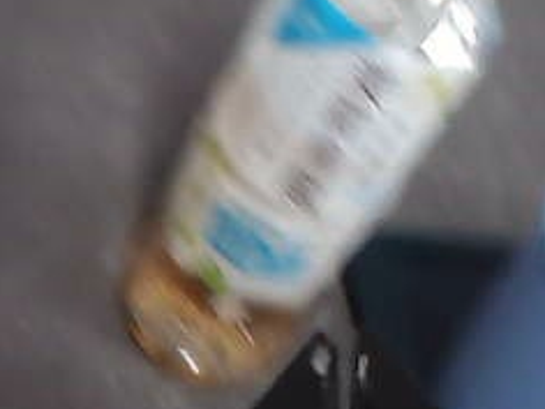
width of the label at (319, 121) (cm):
6.4
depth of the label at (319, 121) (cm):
28.9
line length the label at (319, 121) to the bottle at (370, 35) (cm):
3.1
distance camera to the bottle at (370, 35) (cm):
27.3
